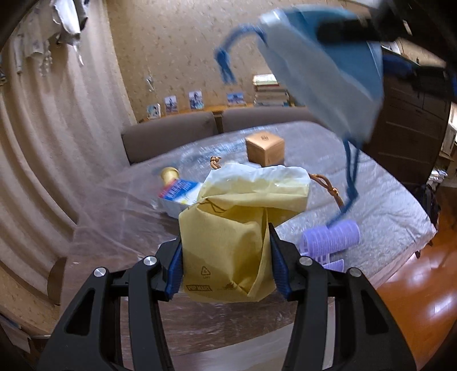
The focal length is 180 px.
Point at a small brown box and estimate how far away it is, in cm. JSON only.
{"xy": [265, 148], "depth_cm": 30.3}
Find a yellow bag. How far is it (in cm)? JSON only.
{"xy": [228, 245], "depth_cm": 8.9}
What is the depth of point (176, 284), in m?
0.07
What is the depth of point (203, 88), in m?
1.28
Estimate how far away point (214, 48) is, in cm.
104.3
